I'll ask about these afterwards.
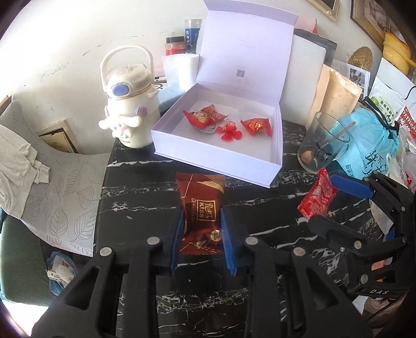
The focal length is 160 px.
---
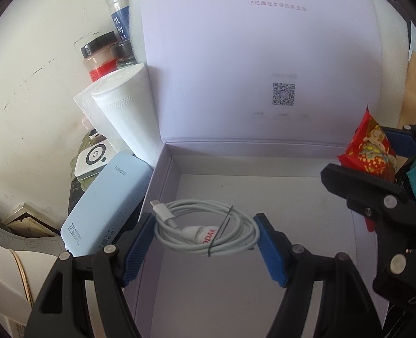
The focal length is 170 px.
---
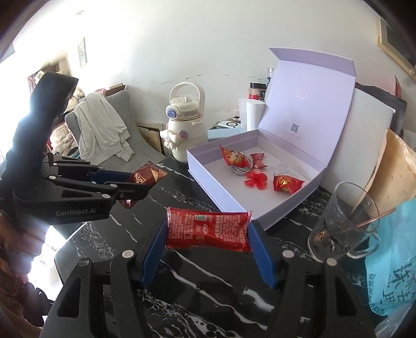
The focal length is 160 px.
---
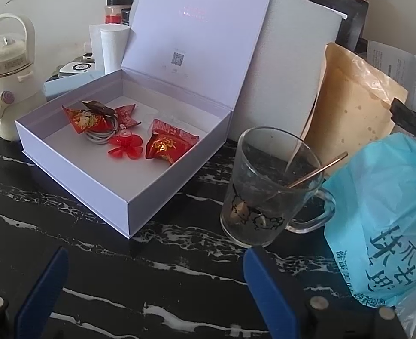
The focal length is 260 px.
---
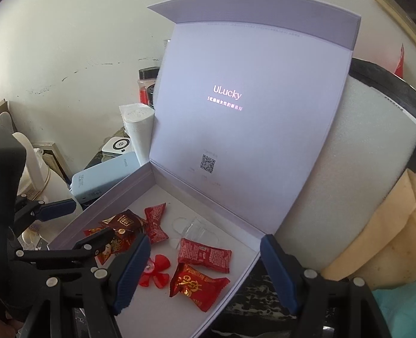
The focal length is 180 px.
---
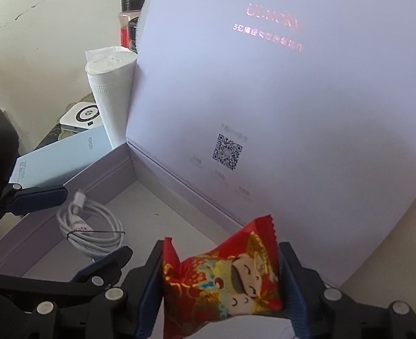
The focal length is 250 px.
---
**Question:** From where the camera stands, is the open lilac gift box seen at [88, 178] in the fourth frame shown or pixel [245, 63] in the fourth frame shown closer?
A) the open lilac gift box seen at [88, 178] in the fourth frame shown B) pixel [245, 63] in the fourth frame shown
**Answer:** A

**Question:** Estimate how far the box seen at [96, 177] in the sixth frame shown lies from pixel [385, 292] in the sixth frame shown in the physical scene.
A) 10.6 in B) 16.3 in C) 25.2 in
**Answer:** A

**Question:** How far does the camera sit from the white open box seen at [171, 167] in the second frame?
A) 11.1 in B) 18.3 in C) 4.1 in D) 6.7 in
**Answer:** D

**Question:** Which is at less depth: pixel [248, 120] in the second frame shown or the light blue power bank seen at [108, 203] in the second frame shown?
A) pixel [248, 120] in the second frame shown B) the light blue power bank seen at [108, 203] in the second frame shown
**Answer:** A

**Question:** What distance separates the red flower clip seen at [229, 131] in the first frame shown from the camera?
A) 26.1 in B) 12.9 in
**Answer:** B

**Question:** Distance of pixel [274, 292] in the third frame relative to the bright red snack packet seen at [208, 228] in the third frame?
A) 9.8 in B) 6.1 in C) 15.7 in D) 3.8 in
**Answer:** B

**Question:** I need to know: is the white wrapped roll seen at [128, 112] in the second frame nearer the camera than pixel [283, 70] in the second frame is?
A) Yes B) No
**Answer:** B

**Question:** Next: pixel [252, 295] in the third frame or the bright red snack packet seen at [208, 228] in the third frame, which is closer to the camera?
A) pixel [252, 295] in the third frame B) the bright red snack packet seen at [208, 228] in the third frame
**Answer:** B

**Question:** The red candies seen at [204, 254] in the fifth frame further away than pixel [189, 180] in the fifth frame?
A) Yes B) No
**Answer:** B

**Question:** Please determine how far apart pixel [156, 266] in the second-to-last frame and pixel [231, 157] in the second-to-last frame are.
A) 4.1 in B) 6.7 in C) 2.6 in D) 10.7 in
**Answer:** B

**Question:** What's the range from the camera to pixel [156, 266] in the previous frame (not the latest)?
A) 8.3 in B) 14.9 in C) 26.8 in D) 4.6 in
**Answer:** A

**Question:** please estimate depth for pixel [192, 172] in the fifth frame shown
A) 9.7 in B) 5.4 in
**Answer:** A

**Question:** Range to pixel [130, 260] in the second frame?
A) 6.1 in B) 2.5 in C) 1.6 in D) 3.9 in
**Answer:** B

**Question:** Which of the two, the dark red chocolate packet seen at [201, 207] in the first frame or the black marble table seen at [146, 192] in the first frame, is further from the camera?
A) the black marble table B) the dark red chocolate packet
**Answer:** A

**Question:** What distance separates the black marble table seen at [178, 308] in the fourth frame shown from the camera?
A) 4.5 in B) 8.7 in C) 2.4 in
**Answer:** B

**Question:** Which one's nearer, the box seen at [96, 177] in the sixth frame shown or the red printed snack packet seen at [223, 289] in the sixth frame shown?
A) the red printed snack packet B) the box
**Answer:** A

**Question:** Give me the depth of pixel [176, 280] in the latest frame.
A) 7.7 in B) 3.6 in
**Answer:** B

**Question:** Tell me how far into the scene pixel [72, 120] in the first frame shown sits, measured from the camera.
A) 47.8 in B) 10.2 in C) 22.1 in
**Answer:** C

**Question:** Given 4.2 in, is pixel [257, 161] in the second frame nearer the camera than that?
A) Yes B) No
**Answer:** B

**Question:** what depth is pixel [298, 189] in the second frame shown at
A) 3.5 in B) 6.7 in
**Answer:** B

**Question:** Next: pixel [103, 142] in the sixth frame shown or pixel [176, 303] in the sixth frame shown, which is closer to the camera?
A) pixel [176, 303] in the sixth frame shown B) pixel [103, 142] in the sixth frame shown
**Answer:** A

